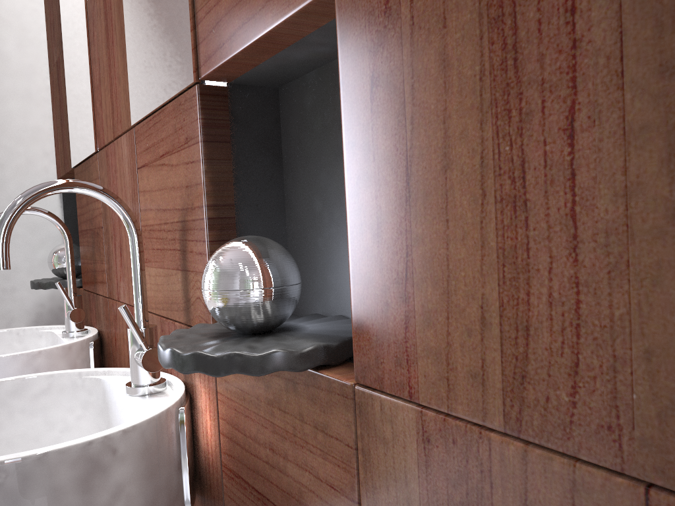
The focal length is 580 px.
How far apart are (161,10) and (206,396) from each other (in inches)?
21.0

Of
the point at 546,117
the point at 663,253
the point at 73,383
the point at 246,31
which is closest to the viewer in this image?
the point at 663,253

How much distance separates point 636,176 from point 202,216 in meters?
0.57

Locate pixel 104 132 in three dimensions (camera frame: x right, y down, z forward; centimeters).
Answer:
(-47, -24, 119)

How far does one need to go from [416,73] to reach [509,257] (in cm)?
14

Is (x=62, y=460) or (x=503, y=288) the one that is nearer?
(x=503, y=288)

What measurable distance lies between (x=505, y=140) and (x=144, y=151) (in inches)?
29.8

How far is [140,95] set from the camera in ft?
3.07

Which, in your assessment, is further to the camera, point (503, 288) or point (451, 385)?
point (451, 385)

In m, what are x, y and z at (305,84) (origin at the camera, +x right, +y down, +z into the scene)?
(-0.04, -0.21, 0.74)

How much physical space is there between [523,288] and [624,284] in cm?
6

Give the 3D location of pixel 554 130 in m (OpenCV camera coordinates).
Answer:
(0.11, -0.06, 0.30)

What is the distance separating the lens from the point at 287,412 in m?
0.58

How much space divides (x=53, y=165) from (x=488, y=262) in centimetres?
175

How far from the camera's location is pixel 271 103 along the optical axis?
79cm

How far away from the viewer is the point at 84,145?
4.44 feet

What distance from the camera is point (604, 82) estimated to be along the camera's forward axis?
28 cm

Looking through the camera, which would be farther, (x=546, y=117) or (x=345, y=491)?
(x=345, y=491)

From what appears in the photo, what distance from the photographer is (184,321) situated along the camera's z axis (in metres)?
0.84

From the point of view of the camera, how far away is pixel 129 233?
839mm

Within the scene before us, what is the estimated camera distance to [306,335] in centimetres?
58

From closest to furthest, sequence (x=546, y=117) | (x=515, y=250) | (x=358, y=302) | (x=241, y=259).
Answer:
1. (x=546, y=117)
2. (x=515, y=250)
3. (x=358, y=302)
4. (x=241, y=259)

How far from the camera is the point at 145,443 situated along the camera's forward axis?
2.25 feet
